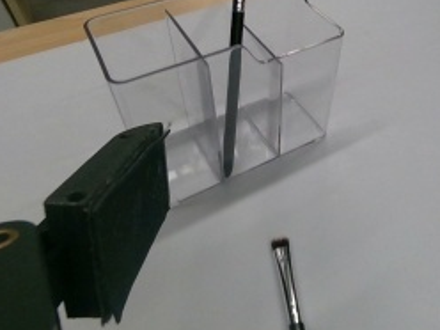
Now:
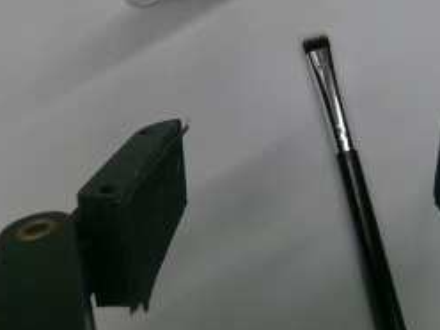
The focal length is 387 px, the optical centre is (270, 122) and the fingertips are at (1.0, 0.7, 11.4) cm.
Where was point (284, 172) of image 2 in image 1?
out of view
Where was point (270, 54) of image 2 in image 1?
[248, 249]
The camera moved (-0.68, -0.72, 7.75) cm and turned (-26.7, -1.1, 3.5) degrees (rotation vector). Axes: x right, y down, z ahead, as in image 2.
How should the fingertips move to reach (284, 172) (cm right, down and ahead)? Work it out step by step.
Match in image 1: out of view, so can't triangulate
Depth by eye ≈ 13.5 cm
Right of the camera = (x - centre x) × depth / focal length = (284 - 270) × 13.5 / 387 = 0.5 cm
Down from the camera = (y - centre y) × depth / focal length = (172 - 122) × 13.5 / 387 = 1.7 cm
Offset = (right, down, depth) - fingertips = (0.5, 1.7, 13.5) - (1.0, 0.7, 11.4) = (-0.5, 1.0, 2.1) cm
Would closing now pinch that exact spot? no
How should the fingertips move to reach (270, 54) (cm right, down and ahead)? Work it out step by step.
Match in image 1: (248, 249)
Lens distortion: small
Corrected for the turn = (248, 249) rotated by (26.7, 1.1, -3.5) degrees = (258, 65)
Disparity in x = 258 - 270 = -12 px
Pixels from centre = 258 - 270 = -12 px
Depth = (focal length × move right - pixels from centre × move ahead) / disparity = (387 × (-0.68) - (-12) × 7.75) / (-12) = (-263.16 - (-93)) / (-12) = -170.16 / (-12) = 14.2 cm
Right of the camera = (x - centre x) × depth / focal length = (270 - 270) × 14.2 / 387 = 0.0 cm
Down from the camera = (y - centre y) × depth / focal length = (54 - 122) × 14.2 / 387 = -2.5 cm
Offset = (right, down, depth) - fingertips = (0.0, -2.5, 14.2) - (1.0, 0.7, 11.4) = (-1.0, -3.2, 2.8) cm
Would closing now pinch that exact spot? no
